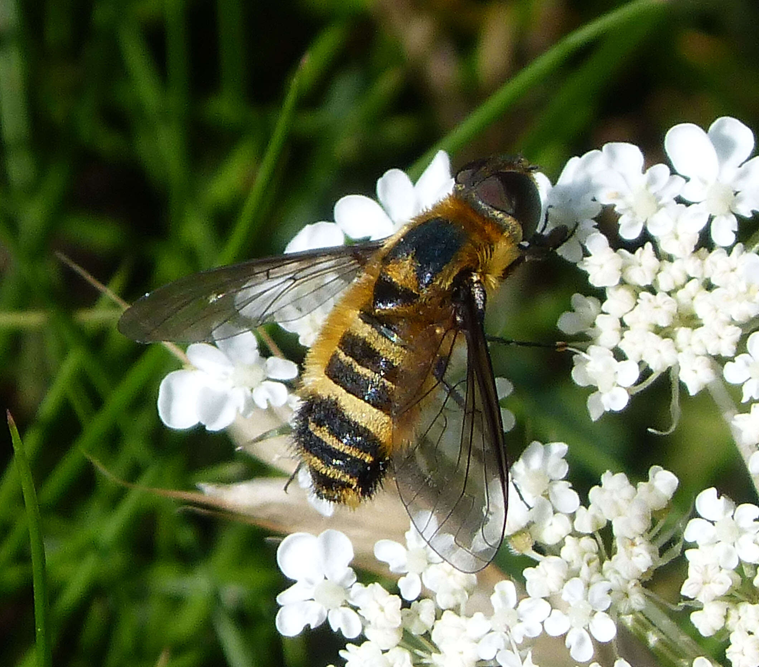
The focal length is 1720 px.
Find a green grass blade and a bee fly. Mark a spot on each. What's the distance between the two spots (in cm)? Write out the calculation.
Green grass blade: pixel (262, 178), depth ≈ 6.3 cm
Bee fly: pixel (388, 354), depth ≈ 5.2 cm
Difference in the image plane ≈ 0.8 cm
Depth difference = 6.3 - 5.2 = 1.1 cm
Total distance = √(difference in the image plane² + depth difference²) = √(0.8² + 1.1²) = 1.4 cm
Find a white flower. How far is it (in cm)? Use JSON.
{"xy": [223, 385], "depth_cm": 5.8}
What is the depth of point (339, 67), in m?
0.086
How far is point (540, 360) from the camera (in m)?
0.081
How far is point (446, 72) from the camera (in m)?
0.083
